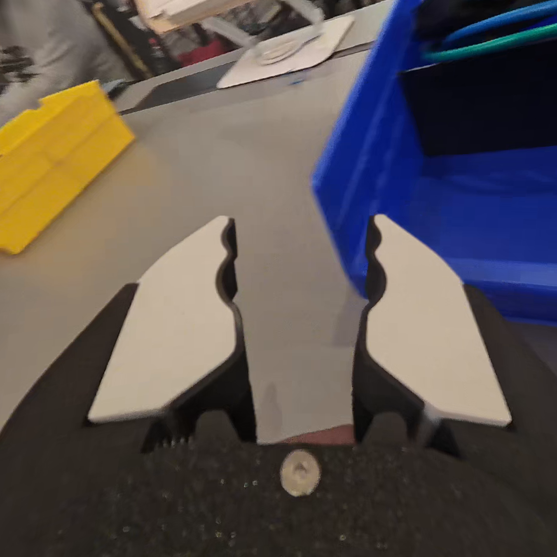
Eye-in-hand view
<question>Which one is closer to the lens, the spot at (391, 238) or the spot at (398, 170), in this image?</question>
<answer>spot at (391, 238)</answer>
<question>camera to the spot at (432, 348) longer than camera to the spot at (13, 399)?</question>
<answer>no</answer>
<question>I'm wondering how far the spot at (331, 256) is from the spot at (391, 238). Give it in centimetres. Leave out the unit.</question>
<answer>14.1</answer>
<question>Which sits in front relative to the camera, the spot at (332, 37) or the spot at (331, 256)?</question>
<answer>spot at (331, 256)</answer>
